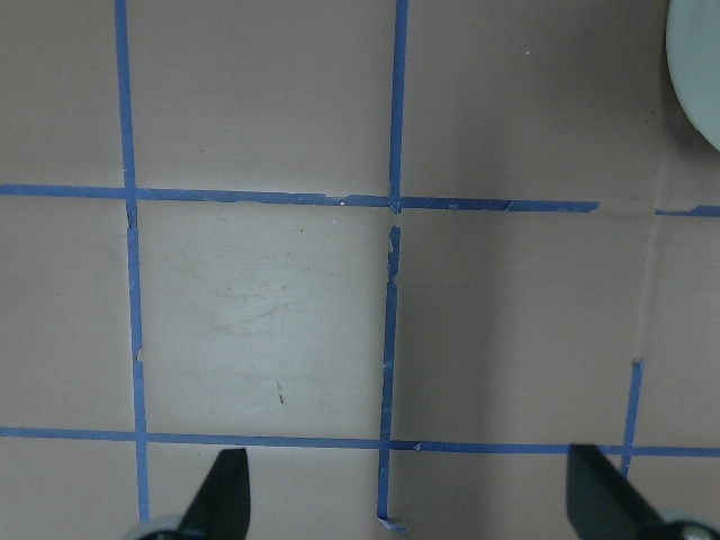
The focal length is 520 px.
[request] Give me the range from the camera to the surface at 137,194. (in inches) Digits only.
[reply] 18.5
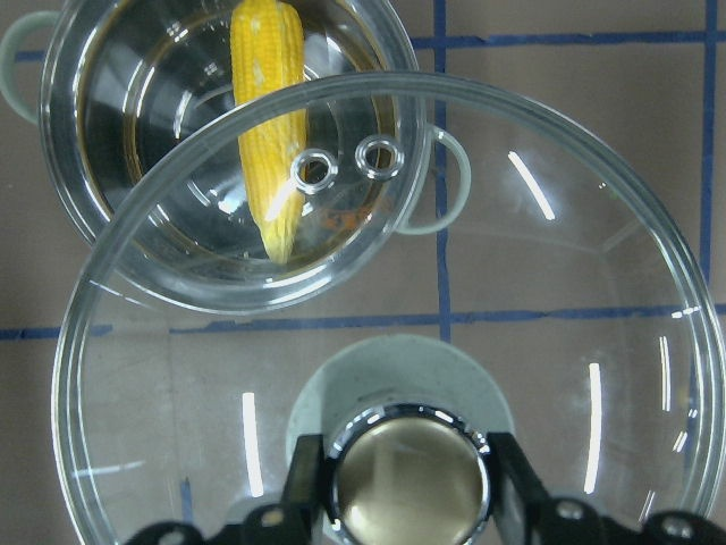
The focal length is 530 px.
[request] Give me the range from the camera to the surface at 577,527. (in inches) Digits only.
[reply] 4.1
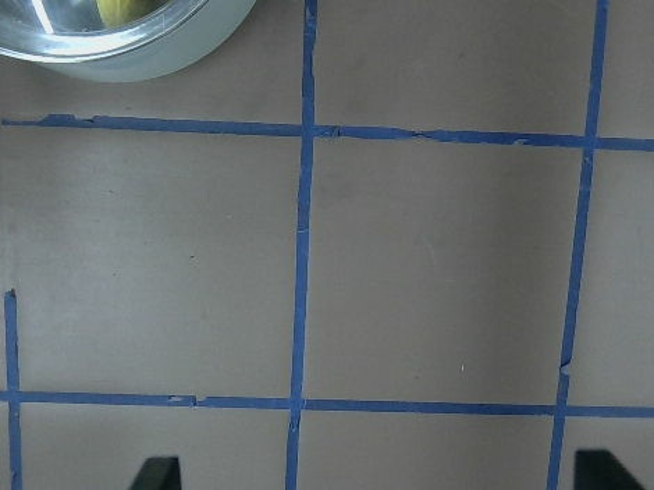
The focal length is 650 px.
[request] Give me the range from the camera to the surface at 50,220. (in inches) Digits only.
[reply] 21.2
